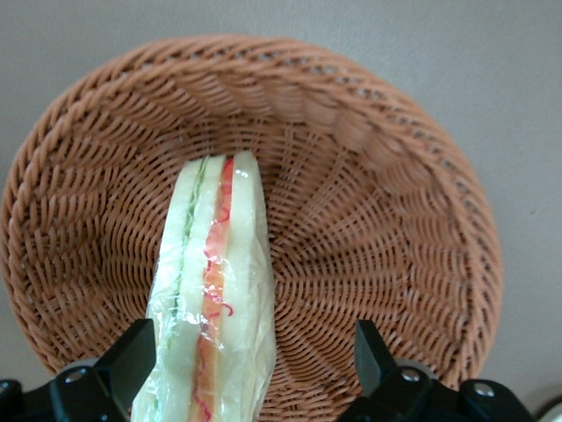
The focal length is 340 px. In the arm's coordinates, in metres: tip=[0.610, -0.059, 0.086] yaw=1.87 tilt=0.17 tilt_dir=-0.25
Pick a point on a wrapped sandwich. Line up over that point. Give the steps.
Wrapped sandwich: at (215, 299)
Spot straight below the gripper: (258, 324)
Error right in the picture ~ -0.018 m
Error up in the picture ~ 0.015 m
Picture right, in the arm's axes = (cos(yaw), sin(yaw)) = (cos(1.87), sin(1.87)) = (-0.295, 0.956)
Picture up, in the arm's axes = (-sin(yaw), cos(yaw)) = (-0.956, -0.295)
Move = error right * picture right + error up * picture up = -0.018 * (-0.295, 0.956) + 0.015 * (-0.956, -0.295) = (-0.009, -0.022) m
New position = tip + move = (0.610, -0.059) + (-0.009, -0.022) = (0.601, -0.081) m
Length of the move = sqrt((-0.009)**2 + (-0.022)**2) = 0.024 m
Lined up before moving (within 0.02 m)? 0.024 >= 0.02, so no
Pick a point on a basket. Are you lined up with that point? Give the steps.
Basket: at (386, 211)
Spot straight below the gripper: (258, 324)
Error right in the picture ~ 0.073 m
Error up in the picture ~ 0.035 m
Picture right, in the arm's axes = (cos(yaw), sin(yaw)) = (cos(1.87), sin(1.87)) = (-0.295, 0.956)
Picture up, in the arm's axes = (-sin(yaw), cos(yaw)) = (-0.956, -0.295)
Move = error right * picture right + error up * picture up = 0.073 * (-0.295, 0.956) + 0.035 * (-0.956, -0.295) = (-0.055, 0.059) m
New position = tip + move = (0.610, -0.059) + (-0.055, 0.059) = (0.555, 0.000) m
Length of the move = sqrt((-0.055)**2 + 0.059**2) = 0.081 m
Lined up (within 0.02 m)? 0.081 >= 0.02, so no
